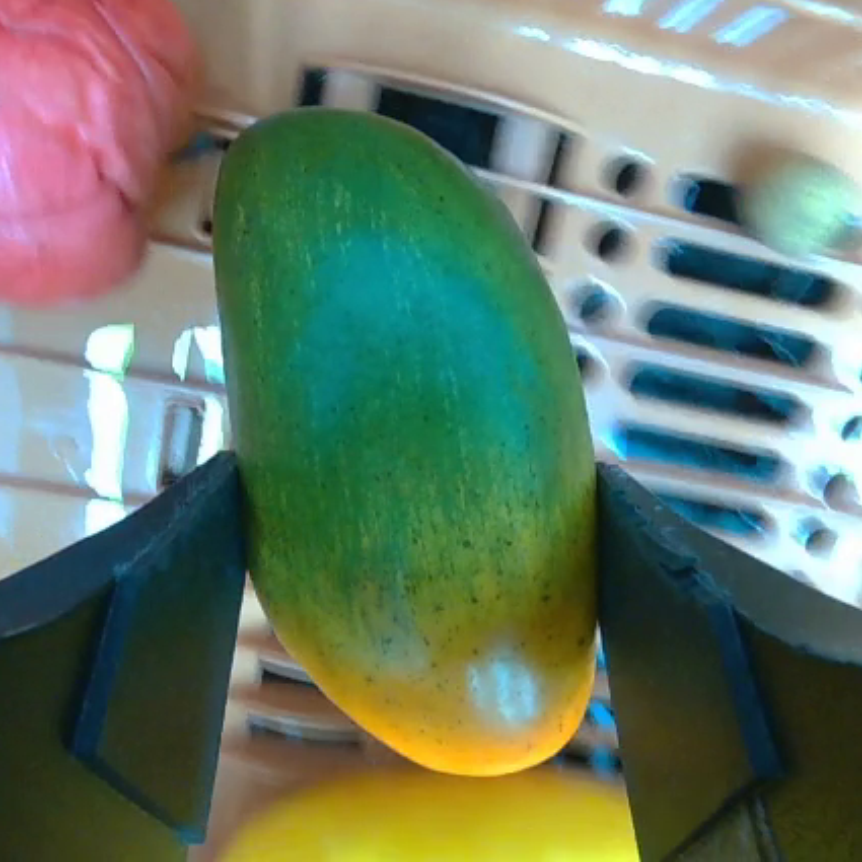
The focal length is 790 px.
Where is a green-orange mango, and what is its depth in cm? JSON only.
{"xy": [402, 439], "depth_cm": 11.5}
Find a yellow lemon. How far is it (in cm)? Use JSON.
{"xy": [433, 826], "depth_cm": 19.3}
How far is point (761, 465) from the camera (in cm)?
21.7
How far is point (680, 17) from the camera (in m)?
0.187
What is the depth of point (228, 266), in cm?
13.3
